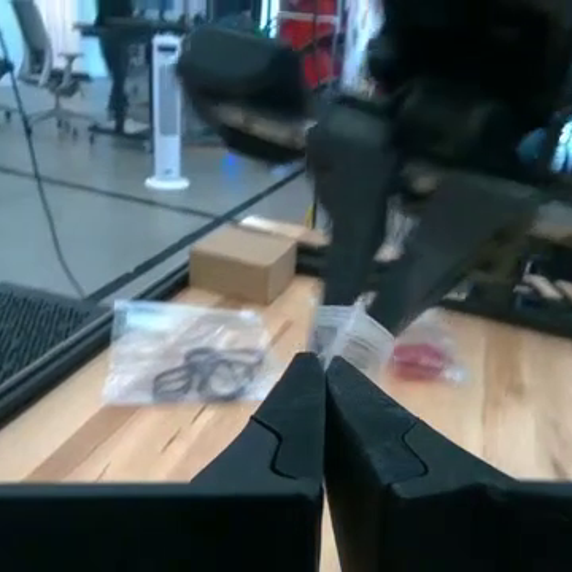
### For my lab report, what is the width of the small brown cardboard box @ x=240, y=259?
The physical width of the small brown cardboard box @ x=240, y=259 comes out to 13.2 cm.

